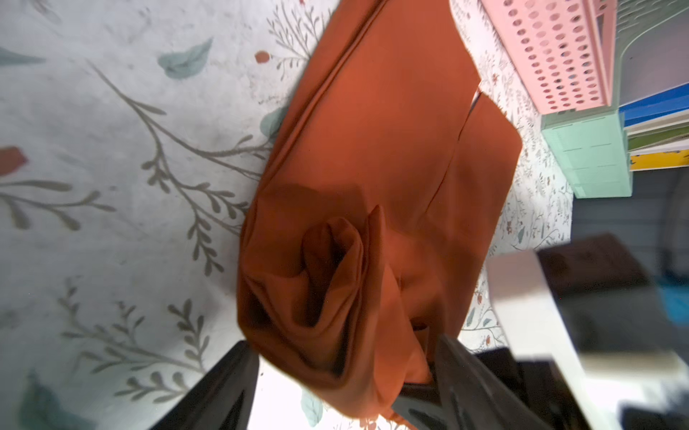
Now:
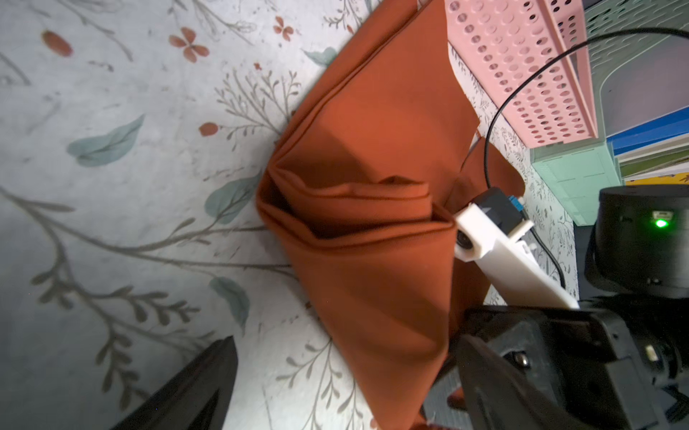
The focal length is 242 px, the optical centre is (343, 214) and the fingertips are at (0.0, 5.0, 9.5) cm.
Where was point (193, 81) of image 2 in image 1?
[249, 9]
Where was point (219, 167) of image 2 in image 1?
[270, 93]
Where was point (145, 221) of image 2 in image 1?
[216, 132]
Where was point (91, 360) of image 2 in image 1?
[184, 234]
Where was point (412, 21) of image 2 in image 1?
out of view
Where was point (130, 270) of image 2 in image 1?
[207, 170]
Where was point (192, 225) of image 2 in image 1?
[251, 141]
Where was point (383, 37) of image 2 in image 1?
out of view
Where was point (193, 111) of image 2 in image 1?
[250, 39]
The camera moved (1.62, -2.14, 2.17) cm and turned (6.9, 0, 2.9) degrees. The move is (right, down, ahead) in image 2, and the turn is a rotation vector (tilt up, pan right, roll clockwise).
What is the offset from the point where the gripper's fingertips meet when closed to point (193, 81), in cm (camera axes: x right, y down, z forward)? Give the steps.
Same point in image 1: (249, 9)
Lens distortion: small
With the camera's turn undone = (249, 9) rotated by (-6.9, 0, -2.9) degrees = (248, 59)
Parallax in x = 248 - 193 = 55 px
Pixels from centre = 248 - 343 = -95 px
Depth = (focal length · move right - pixels from centre · move ahead) / parallax = (242 · 1.62 - (-95) · 2.17) / 55 = (392.04 - (-206.15)) / 55 = 598.19 / 55 = 10.9 cm
Right of the camera ≈ -6.8 cm
Down from the camera ≈ -5.7 cm
Offset = (right, down, depth) - fingertips = (-6.8, -5.7, 10.9) - (0.0, 5.0, 9.5) = (-6.8, -10.7, 1.4) cm
Is that point where the fingertips would close? no
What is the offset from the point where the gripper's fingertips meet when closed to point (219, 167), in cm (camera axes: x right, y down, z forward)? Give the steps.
Same point in image 1: (270, 93)
Lens distortion: small
With the camera's turn undone = (270, 93) rotated by (-6.9, 0, -2.9) degrees = (269, 131)
Parallax in x = 269 - 219 = 50 px
Pixels from centre = 269 - 343 = -74 px
Depth = (focal length · move right - pixels from centre · move ahead) / parallax = (242 · 1.62 - (-74) · 2.17) / 50 = (392.04 - (-160.58)) / 50 = 552.62 / 50 = 11.1 cm
Right of the camera ≈ -5.7 cm
Down from the camera ≈ -2.0 cm
Offset = (right, down, depth) - fingertips = (-5.7, -2.0, 11.1) - (0.0, 5.0, 9.5) = (-5.7, -7.0, 1.6) cm
Is that point where the fingertips would close? no
